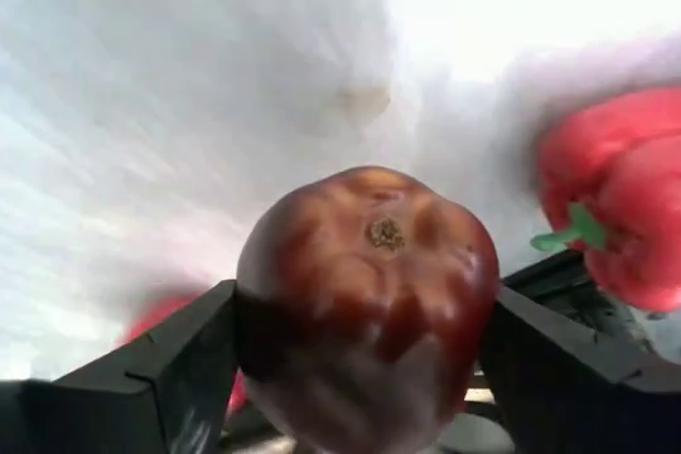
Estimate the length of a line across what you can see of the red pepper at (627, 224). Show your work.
Real size ≈ 7.3 cm
Opposite edges: (627, 93), (627, 303)
Size in the image = 303 - 93 = 210 px
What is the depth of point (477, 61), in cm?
14.0
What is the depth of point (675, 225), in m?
0.119
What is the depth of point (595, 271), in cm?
15.4
